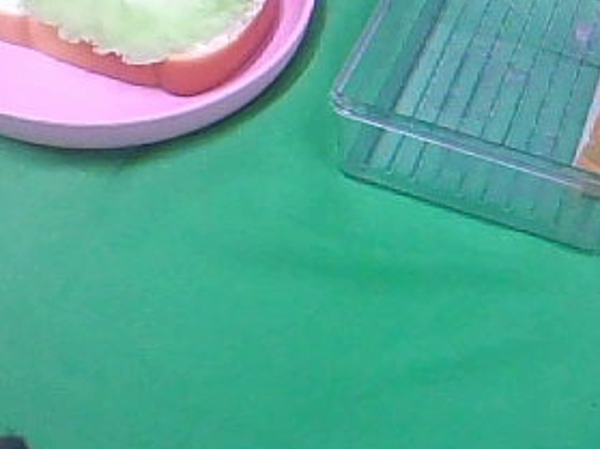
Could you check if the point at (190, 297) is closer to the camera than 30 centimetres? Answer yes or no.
no

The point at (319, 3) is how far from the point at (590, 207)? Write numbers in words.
nineteen centimetres

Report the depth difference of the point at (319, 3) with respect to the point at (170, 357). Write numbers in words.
fourteen centimetres

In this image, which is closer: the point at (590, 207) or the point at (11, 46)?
the point at (590, 207)

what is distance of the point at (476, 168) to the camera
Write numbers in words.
forty-four centimetres

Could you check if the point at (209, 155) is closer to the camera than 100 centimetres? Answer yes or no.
yes

